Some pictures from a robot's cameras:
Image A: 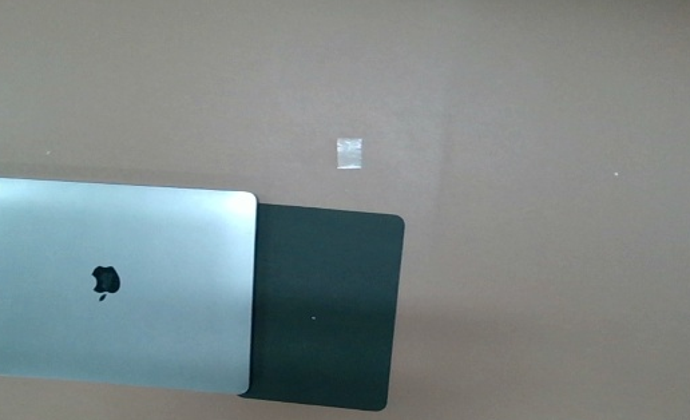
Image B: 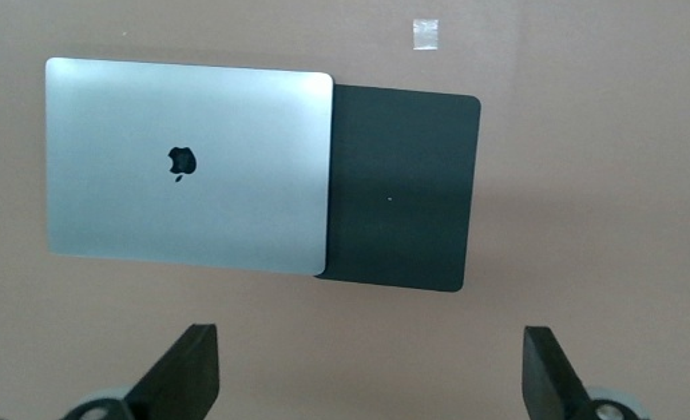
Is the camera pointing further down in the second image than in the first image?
yes
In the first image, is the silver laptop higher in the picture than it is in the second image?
no
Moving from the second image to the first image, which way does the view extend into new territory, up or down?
up
